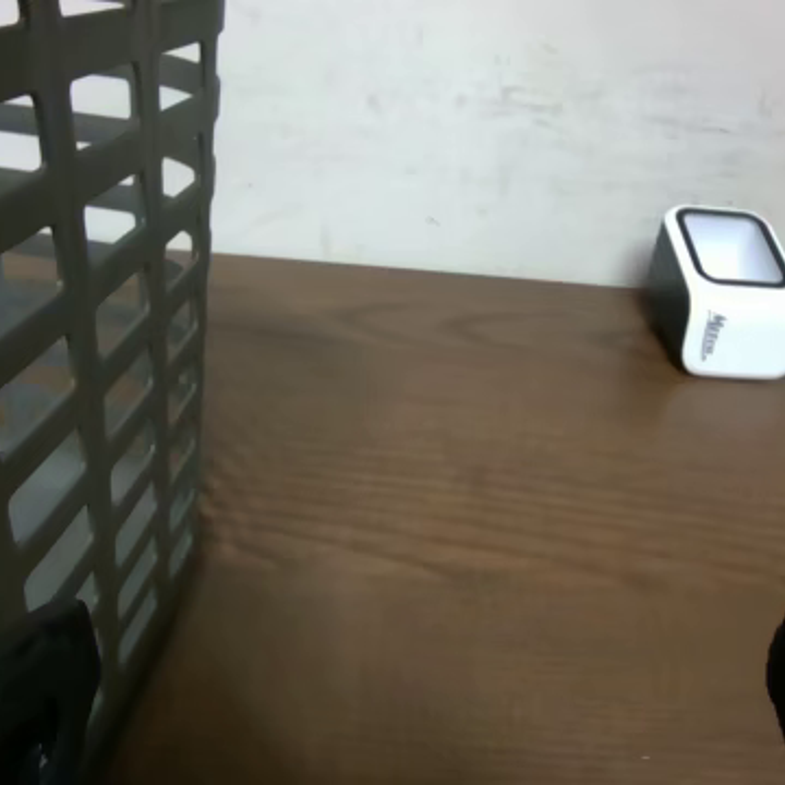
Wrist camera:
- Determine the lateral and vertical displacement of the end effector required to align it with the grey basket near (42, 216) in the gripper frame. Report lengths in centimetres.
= left 6.9, up 4.5
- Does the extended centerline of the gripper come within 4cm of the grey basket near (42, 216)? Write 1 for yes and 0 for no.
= 0
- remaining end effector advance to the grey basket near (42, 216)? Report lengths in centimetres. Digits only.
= 5.7
